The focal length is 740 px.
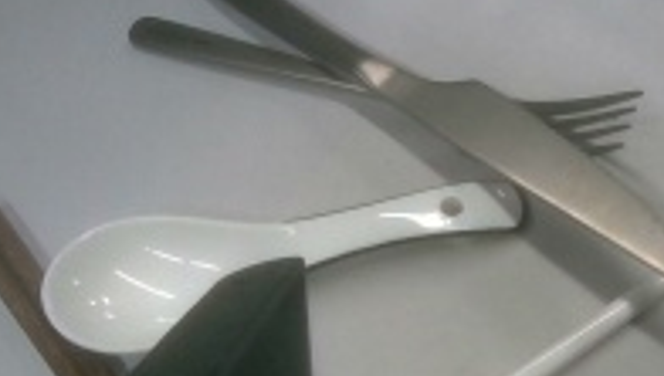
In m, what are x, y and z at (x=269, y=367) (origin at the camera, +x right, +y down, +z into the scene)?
(-0.007, 0.020, 0.083)

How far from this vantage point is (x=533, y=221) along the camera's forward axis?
202 millimetres

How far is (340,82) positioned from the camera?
0.244m

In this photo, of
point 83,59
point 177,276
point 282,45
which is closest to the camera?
point 177,276

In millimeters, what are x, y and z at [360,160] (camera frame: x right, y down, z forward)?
(10, -8, 233)

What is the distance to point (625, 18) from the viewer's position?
0.224m

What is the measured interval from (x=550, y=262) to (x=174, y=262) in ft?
0.352

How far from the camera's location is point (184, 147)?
260mm

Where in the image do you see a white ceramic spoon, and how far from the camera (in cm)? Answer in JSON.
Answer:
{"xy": [177, 262], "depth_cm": 22.2}

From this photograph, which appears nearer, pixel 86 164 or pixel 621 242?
pixel 621 242

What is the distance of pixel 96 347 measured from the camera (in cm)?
21.1

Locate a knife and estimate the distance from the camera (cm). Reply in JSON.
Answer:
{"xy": [503, 133], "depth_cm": 20.0}

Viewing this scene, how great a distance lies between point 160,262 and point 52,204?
0.064 meters

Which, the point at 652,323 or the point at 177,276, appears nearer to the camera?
the point at 652,323

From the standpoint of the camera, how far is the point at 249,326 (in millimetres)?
82

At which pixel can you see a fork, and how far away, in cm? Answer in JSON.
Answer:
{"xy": [570, 116], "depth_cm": 21.2}

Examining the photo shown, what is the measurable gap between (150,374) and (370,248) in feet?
0.435

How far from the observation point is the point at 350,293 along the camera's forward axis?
0.212 meters

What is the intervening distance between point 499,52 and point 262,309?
0.171m

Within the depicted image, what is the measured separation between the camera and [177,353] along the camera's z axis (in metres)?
0.078
